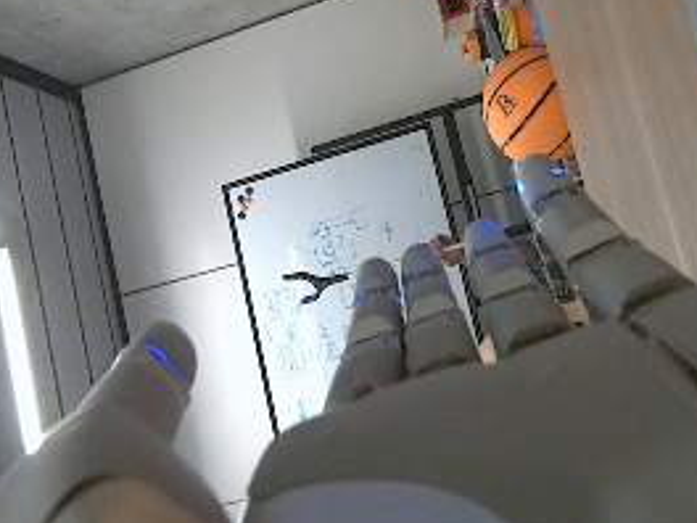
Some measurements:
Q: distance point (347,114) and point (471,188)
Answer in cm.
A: about 60.6 centimeters
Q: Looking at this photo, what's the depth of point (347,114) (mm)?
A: about 2261 millimeters
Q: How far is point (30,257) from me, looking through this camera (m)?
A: about 1.945 meters
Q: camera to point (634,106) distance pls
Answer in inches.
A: about 13.8 inches
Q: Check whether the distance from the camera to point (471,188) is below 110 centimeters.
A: nope
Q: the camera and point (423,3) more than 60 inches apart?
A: yep
